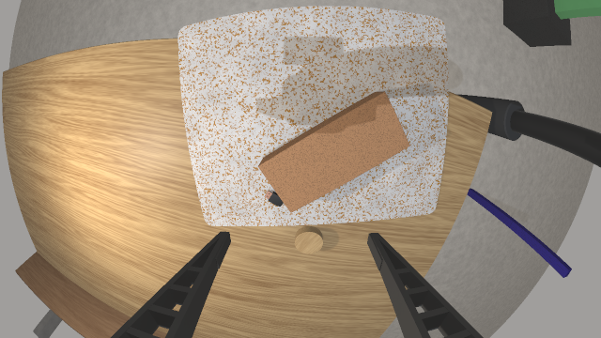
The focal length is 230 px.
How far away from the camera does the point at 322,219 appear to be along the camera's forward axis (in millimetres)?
419

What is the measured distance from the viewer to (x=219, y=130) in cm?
36.7

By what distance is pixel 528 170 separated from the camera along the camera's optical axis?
52.86 inches

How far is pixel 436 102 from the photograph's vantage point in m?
0.343

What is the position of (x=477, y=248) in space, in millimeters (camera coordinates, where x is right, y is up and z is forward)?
(1703, -763, 1605)

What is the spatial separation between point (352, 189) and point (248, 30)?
32.8 centimetres

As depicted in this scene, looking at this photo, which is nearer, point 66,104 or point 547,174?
point 66,104

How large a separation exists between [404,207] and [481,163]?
4.929 ft

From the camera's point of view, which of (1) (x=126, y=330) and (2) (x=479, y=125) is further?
(2) (x=479, y=125)

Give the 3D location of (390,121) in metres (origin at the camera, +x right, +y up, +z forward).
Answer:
(0.132, 0.070, 0.308)

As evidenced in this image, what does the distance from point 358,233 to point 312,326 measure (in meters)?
0.356

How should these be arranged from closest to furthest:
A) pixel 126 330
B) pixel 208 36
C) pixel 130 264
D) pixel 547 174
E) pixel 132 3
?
pixel 126 330
pixel 208 36
pixel 130 264
pixel 132 3
pixel 547 174

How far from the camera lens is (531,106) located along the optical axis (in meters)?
1.157

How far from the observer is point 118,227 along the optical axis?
0.451m

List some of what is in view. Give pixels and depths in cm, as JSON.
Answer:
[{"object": "box", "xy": [335, 151], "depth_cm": 32.5}, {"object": "cylinder", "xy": [308, 239], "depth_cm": 41.4}, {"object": "plug", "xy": [273, 198], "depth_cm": 39.8}]

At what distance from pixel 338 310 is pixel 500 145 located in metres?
1.756

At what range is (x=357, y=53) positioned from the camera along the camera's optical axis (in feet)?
1.057

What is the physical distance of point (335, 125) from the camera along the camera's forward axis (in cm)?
31.2
